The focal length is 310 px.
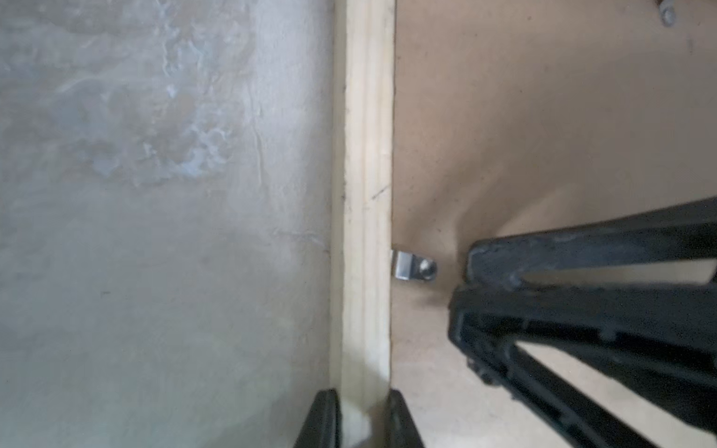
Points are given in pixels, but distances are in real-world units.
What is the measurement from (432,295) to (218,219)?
74 millimetres

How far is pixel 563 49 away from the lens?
121 mm

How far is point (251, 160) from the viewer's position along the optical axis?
10.0 centimetres

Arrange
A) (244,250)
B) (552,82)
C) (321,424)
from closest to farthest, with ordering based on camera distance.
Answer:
(321,424)
(244,250)
(552,82)

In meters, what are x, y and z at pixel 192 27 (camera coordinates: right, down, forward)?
(-0.050, -0.056, 0.096)

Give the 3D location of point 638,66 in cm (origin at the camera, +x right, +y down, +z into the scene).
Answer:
(11.6, -6.1, 13.0)

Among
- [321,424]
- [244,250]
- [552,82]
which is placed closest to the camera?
[321,424]

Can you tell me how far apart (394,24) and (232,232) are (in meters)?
0.076

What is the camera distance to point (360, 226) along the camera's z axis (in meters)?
0.088

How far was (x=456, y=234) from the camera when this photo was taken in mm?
111

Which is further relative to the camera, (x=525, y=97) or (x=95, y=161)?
(x=525, y=97)

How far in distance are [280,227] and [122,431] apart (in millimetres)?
71

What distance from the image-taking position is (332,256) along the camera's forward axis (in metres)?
0.097

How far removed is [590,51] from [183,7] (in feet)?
0.482

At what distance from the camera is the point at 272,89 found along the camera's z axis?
101 millimetres

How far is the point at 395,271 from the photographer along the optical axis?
104 mm

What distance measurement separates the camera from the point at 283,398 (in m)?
0.100

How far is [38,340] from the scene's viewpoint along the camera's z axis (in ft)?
0.282

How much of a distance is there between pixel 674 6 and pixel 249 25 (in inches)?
6.93

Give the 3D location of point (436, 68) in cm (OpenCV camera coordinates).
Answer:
(2.7, -5.0, 11.0)

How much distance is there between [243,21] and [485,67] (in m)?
0.083

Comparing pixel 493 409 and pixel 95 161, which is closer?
pixel 95 161
